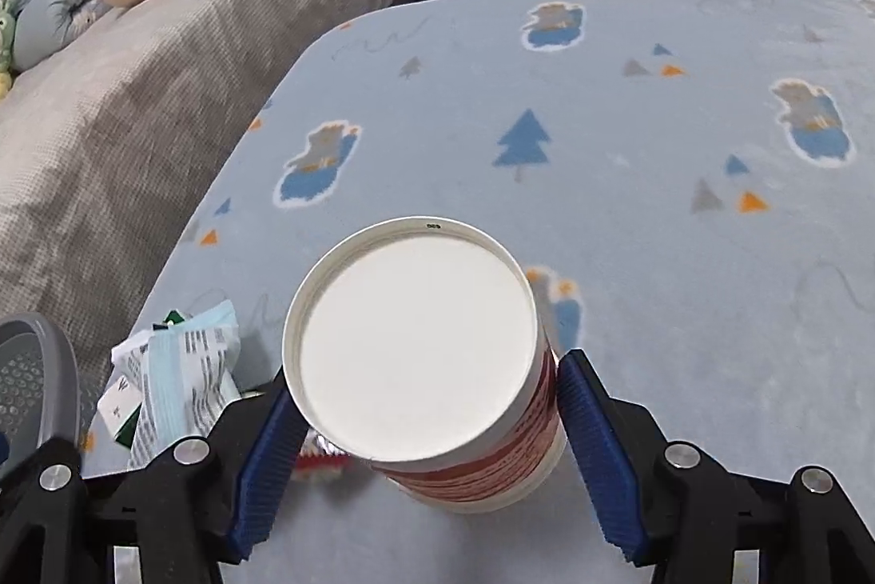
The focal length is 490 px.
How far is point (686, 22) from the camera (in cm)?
34.5
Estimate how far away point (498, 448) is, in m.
0.090
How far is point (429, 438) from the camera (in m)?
0.081
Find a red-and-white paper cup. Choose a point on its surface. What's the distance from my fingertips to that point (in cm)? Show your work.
Where the fingertips would meet: at (442, 369), depth ≈ 12.9 cm
Red-and-white paper cup: at (413, 338), depth ≈ 9.4 cm
Ahead = object depth − fingertip depth = 9.4 − 12.9 = -3.5 cm
Right of the fingertips ≈ -0.6 cm
Down from the fingertips ≈ -1.6 cm
Total distance = √(ahead² + right² + down²) = √((-3.5)² + (-0.6)² + (-1.6)²) = 3.9 cm
